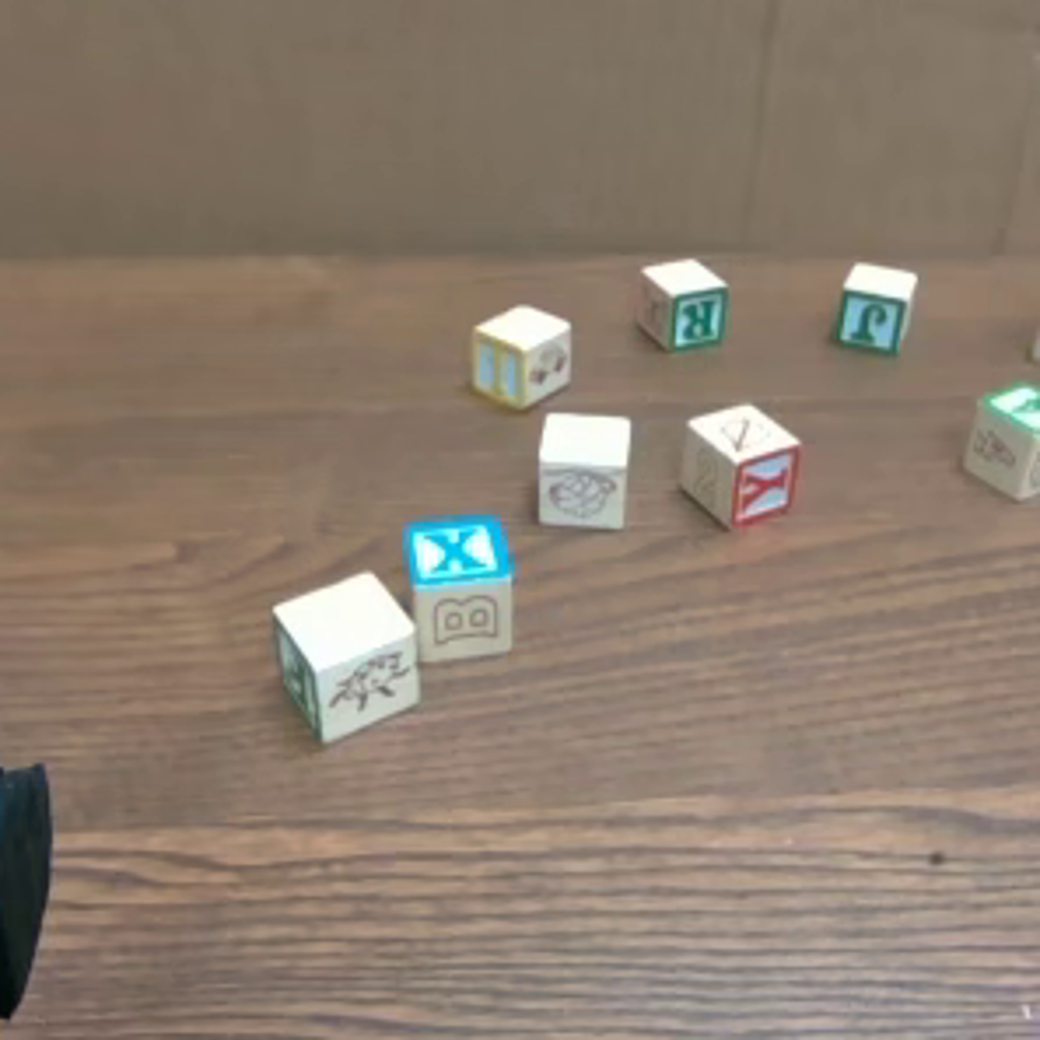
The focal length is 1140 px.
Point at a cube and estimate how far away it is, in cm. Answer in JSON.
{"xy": [341, 625], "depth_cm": 31.5}
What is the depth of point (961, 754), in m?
0.320
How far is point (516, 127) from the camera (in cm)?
59.3
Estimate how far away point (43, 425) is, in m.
0.459
